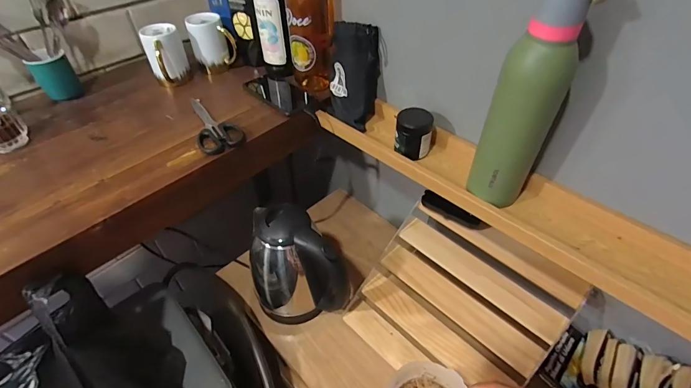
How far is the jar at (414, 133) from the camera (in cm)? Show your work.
Edge pixels: (414, 107), (414, 160)
Actual span across the line of sight: about 8.8 cm
Span in pixels = 160 - 107 = 53 px
Focal length: about 360 px
Depth = focal length * actual span / span in pixels = 360 * 8.8 / 53 = 59.8 cm
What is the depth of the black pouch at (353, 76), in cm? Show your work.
Edge pixels: (359, 23), (351, 127)
Actual span across the line of sight: about 18.8 cm
Span in pixels = sqrt((359 - 351)^2 + (127 - 23)^2) = 104 px
Depth = focal length * actual span / span in pixels = 360 * 18.8 / 104 = 65.1 cm
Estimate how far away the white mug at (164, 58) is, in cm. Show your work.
Edge pixels: (154, 23), (176, 86)
Actual span across the line of sight: about 13.2 cm
Span in pixels = sqrt((176 - 154)^2 + (86 - 23)^2) = 67 px
Depth = focal length * actual span / span in pixels = 360 * 13.2 / 67 = 70.9 cm
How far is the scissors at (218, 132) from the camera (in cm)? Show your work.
Edge pixels: (191, 102), (246, 140)
Actual span across the line of sight: about 11.9 cm
Span in pixels = sqrt((246 - 191)^2 + (140 - 102)^2) = 67 px
Depth = focal length * actual span / span in pixels = 360 * 11.9 / 67 = 63.9 cm
